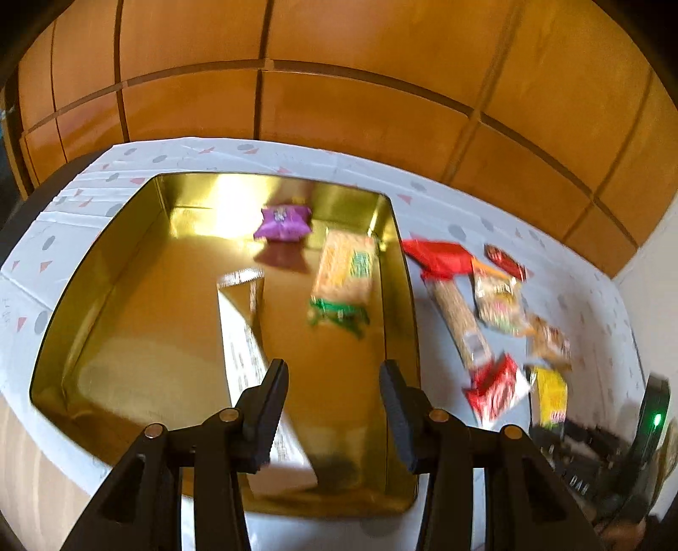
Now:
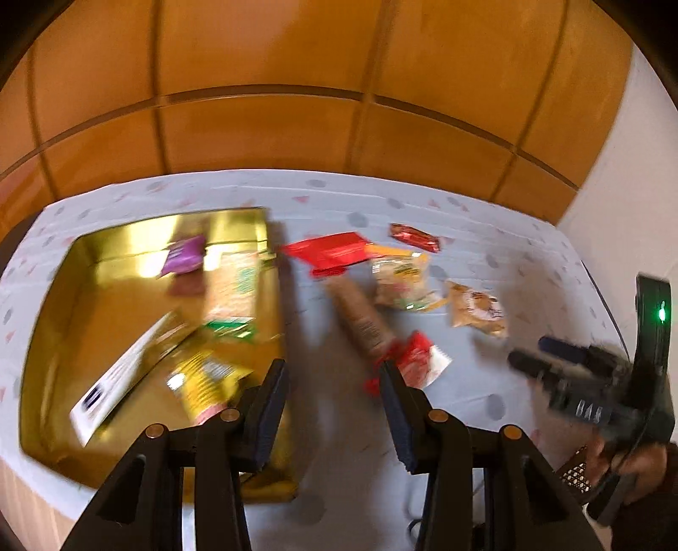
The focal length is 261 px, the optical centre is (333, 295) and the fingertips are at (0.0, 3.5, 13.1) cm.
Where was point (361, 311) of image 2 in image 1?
[470, 322]
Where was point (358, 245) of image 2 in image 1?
[464, 257]
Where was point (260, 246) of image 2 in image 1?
[369, 233]
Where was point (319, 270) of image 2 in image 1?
[430, 272]
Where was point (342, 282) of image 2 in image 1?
[451, 290]
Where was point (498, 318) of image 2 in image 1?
[567, 357]
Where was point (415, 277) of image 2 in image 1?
[511, 301]
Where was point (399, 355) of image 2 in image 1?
[496, 373]
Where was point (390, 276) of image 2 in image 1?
[491, 295]
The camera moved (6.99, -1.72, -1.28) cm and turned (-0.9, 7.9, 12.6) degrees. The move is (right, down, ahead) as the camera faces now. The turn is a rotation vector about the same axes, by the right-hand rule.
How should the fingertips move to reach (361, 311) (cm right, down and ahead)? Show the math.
In image 1: (470, 322)
Lens distortion: too large to triangulate
Estimated depth ≈ 24.1 cm
Right of the camera = (x − centre x) × depth ÷ focal length = (361 − 333) × 24.1 ÷ 261 = 2.6 cm
Down from the camera = (y − centre y) × depth ÷ focal length = (311 − 295) × 24.1 ÷ 261 = 1.5 cm
From the fingertips = (right, down, depth) − fingertips = (2.6, 1.5, 24.1) − (0.0, 3.5, 13.1) = (2.6, -2.0, 11.0) cm
Would closing now pinch that exact spot? no
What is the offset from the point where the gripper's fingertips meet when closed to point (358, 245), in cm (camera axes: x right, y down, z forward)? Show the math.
In image 1: (464, 257)
Lens distortion: too large to triangulate
Estimated depth ≈ 29.7 cm
Right of the camera = (x − centre x) × depth ÷ focal length = (358 − 333) × 29.7 ÷ 261 = 2.8 cm
Down from the camera = (y − centre y) × depth ÷ focal length = (245 − 295) × 29.7 ÷ 261 = -5.7 cm
From the fingertips = (right, down, depth) − fingertips = (2.8, -5.7, 29.7) − (0.0, 3.5, 13.1) = (2.8, -9.2, 16.6) cm
Would closing now pinch that exact spot? no
